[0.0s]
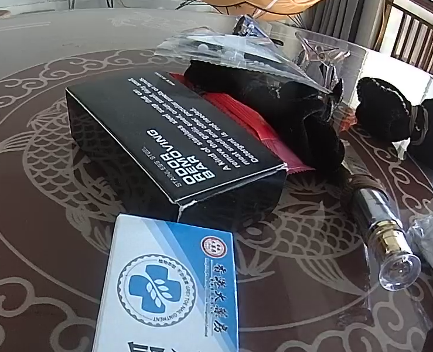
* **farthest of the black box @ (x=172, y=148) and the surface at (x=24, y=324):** The black box @ (x=172, y=148)
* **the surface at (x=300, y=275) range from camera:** 15.4 cm
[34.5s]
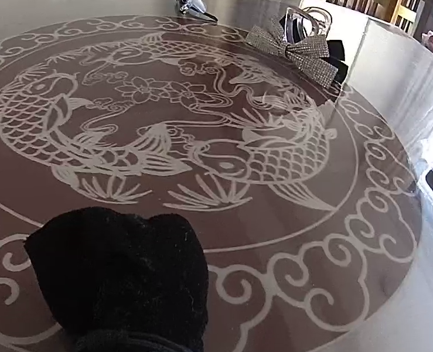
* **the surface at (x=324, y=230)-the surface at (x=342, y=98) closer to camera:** The surface at (x=324, y=230)
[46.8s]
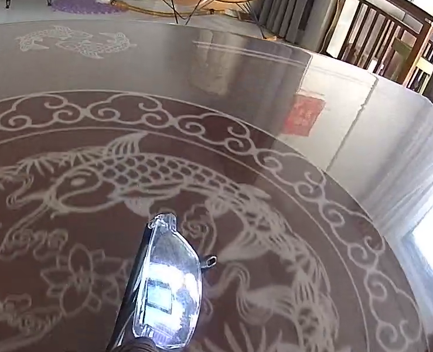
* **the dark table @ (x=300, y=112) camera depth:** 32.1 cm
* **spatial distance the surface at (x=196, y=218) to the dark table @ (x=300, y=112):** 18.6 cm
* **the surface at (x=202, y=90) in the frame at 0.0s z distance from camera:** 21.2 cm
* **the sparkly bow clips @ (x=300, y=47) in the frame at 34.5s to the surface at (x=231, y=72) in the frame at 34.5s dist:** 7.2 cm
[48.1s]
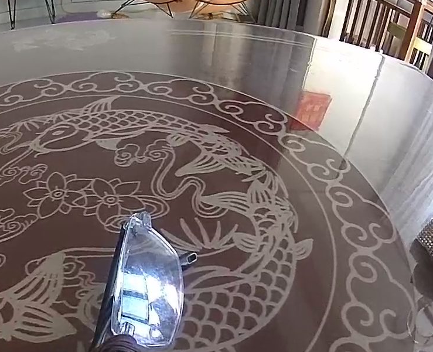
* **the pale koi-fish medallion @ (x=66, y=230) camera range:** 15.1 cm
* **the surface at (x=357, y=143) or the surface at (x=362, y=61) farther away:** The surface at (x=362, y=61)
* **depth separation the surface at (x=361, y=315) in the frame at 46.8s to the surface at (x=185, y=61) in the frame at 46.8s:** 16.3 cm
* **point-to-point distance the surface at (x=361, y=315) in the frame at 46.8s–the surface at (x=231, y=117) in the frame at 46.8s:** 16.1 cm
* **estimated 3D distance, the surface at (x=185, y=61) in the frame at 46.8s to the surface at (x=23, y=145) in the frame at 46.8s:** 19.1 cm
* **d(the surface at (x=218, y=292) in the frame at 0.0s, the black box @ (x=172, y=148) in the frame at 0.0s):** 6.2 cm
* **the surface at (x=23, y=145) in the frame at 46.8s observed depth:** 18.1 cm
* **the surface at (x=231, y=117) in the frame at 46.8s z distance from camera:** 26.6 cm
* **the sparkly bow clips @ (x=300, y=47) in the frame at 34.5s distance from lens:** 29.1 cm
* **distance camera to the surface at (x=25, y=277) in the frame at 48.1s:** 12.6 cm
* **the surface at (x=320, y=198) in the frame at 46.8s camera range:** 22.8 cm
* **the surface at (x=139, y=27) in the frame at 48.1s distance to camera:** 42.5 cm
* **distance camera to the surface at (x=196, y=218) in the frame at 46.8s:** 17.7 cm
